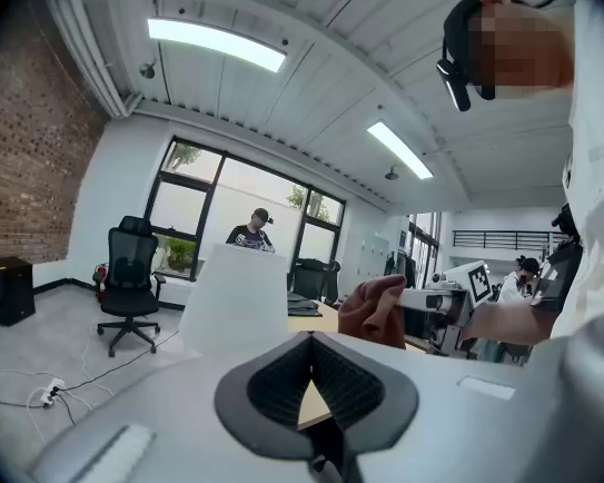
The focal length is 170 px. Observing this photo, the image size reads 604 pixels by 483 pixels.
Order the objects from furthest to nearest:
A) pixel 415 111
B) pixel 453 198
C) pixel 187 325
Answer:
pixel 453 198 > pixel 415 111 > pixel 187 325

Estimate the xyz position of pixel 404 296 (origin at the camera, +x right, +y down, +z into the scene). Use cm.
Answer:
(15.3, 8.2, 21.9)

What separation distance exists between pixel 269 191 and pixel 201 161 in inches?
50.00

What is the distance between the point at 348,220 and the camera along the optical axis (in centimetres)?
352.7

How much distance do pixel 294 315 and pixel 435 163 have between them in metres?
2.75

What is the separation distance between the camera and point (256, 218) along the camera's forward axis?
1871 mm

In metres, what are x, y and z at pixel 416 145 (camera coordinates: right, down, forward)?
(1.504, -1.296, 1.789)

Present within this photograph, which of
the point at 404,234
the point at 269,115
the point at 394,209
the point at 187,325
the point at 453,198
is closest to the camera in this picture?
the point at 187,325

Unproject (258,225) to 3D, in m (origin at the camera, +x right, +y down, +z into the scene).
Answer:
(-0.497, -0.186, 1.894)

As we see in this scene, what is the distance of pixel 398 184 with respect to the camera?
114.39 inches

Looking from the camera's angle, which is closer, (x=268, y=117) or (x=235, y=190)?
(x=268, y=117)

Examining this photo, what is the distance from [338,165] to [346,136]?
784mm

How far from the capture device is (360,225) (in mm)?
3617

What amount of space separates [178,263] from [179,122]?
7.212ft

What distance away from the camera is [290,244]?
3167 millimetres

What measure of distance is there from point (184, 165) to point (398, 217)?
5091mm

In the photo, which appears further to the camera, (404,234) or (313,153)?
(404,234)

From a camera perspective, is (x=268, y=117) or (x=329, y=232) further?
(x=329, y=232)

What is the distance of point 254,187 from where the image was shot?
9.277ft

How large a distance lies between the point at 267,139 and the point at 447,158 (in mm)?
2656

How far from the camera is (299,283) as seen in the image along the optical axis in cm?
244.8

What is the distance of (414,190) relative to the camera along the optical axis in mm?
2921

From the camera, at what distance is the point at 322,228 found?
3479 millimetres
